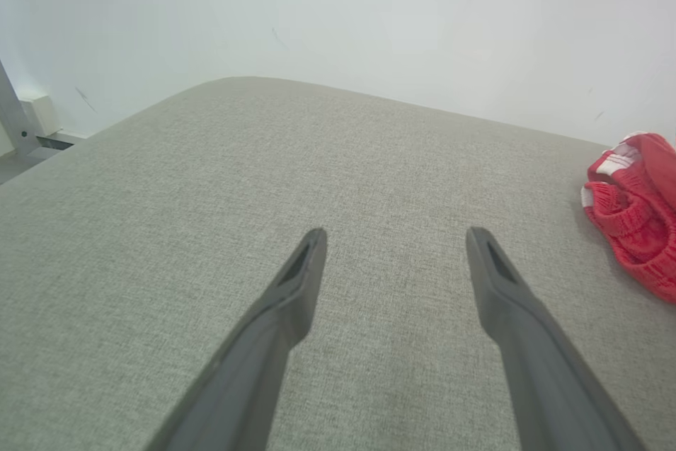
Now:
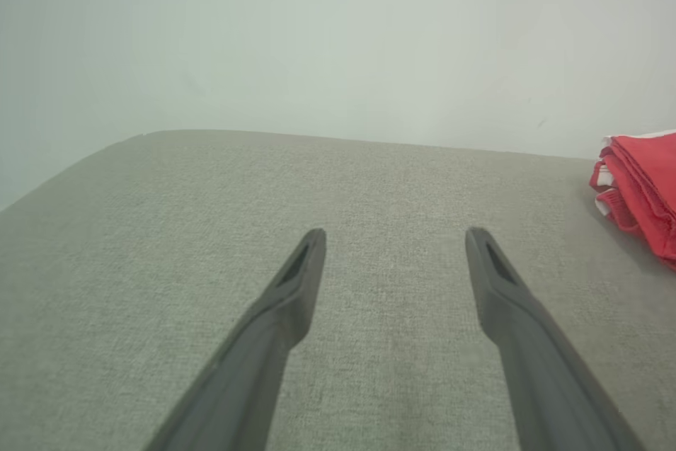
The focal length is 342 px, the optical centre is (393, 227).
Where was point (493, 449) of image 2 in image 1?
hidden
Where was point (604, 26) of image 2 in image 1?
out of view
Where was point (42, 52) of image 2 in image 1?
out of view
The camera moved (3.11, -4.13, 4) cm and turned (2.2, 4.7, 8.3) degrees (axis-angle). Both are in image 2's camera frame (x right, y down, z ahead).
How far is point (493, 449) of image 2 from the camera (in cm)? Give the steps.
In image 1: hidden, so can't triangulate
Depth ≈ 15.5 cm
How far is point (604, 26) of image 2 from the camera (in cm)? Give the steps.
In image 1: out of view, so can't triangulate
Depth ≈ 51.4 cm
